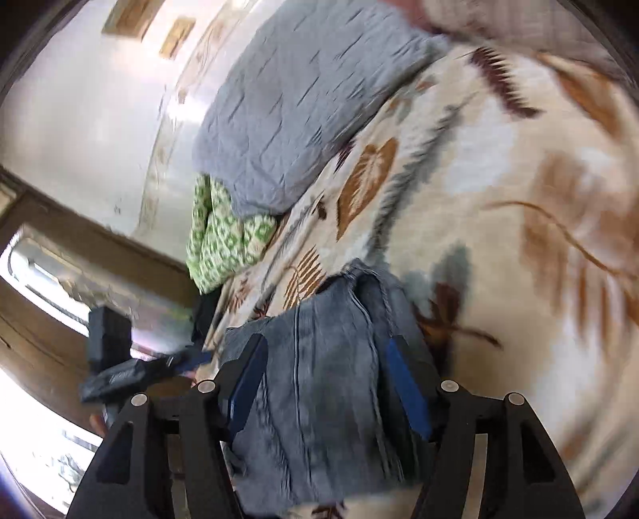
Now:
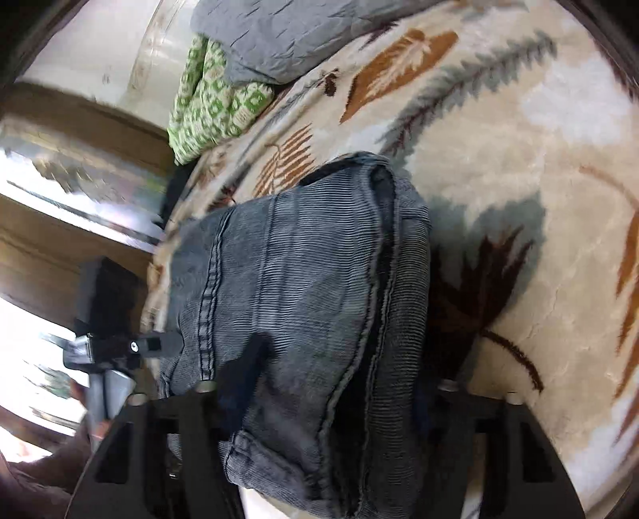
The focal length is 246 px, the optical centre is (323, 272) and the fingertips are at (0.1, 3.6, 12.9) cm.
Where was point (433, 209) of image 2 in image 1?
[405, 280]
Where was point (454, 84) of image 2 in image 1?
[402, 187]
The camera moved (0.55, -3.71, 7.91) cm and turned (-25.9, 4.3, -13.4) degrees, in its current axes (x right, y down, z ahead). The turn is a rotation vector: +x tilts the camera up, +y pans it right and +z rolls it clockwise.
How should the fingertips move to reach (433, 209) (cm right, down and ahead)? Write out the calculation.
Same point in image 1: (405, 280)
Lens distortion: too large to triangulate
Depth by eye ≈ 12.3 cm
Right of the camera ≈ 6.1 cm
Down from the camera ≈ -3.5 cm
Offset = (right, down, depth) − fingertips = (6.1, -3.5, 12.3) − (0.1, 3.6, 12.9) = (6.0, -7.1, -0.6) cm
Between the fingers? no
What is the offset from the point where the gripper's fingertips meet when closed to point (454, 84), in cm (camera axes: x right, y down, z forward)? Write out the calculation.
Same point in image 1: (402, 187)
Lens distortion: too large to triangulate
Depth by eye ≈ 13.2 cm
Right of the camera ≈ 10.4 cm
Down from the camera ≈ -15.0 cm
Offset = (right, down, depth) − fingertips = (10.4, -15.0, 13.2) − (0.1, 3.6, 12.9) = (10.3, -18.6, 0.3) cm
Between the fingers? no
